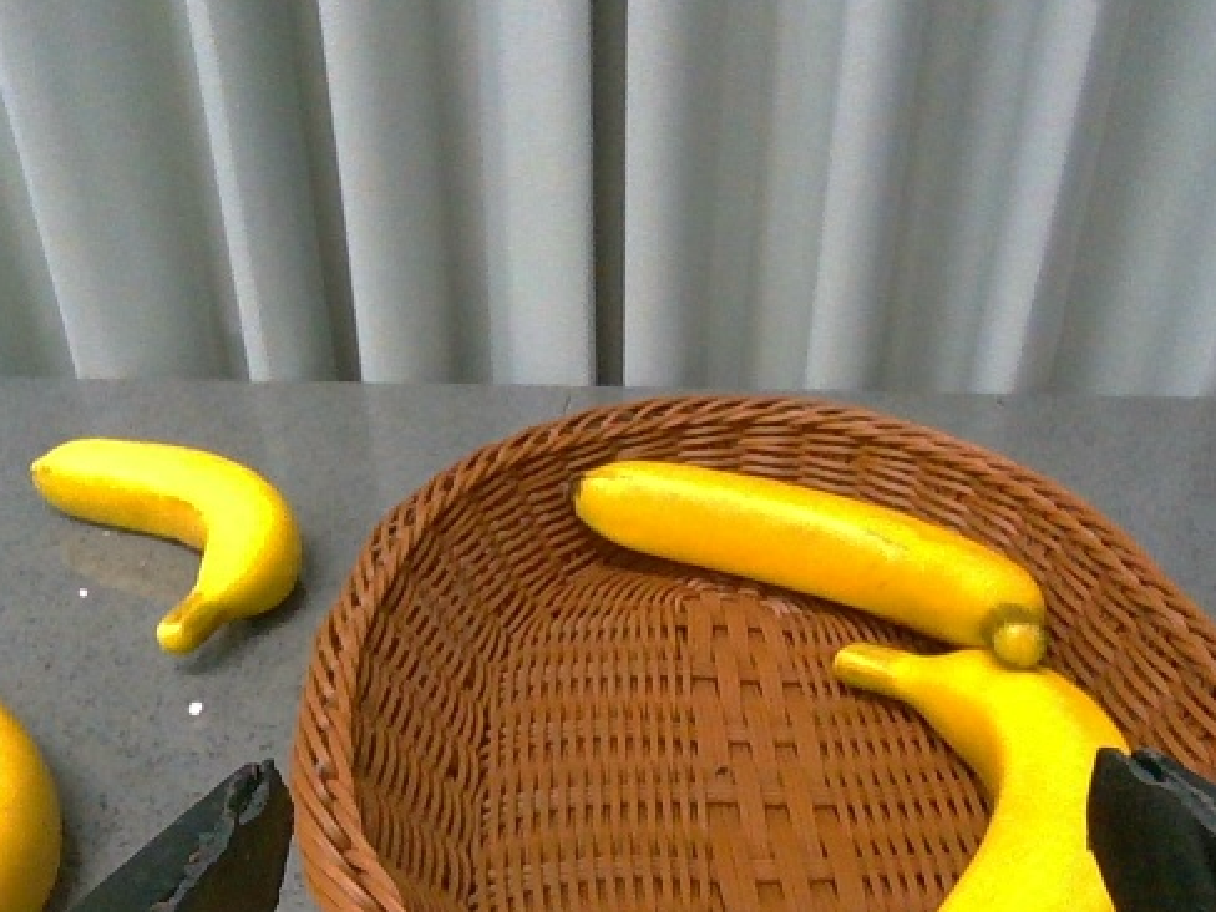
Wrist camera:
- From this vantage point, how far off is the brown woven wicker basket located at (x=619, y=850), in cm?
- 28.8 cm, roughly.
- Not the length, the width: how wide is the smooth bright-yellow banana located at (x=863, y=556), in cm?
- Best guess: 3.9 cm.
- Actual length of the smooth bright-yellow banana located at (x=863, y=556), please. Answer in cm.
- Best guess, 18.2 cm.
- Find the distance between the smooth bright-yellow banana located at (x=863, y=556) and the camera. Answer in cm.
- Looks like 36.5 cm.
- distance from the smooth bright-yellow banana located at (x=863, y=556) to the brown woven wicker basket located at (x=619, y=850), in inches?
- Around 5.8 in.
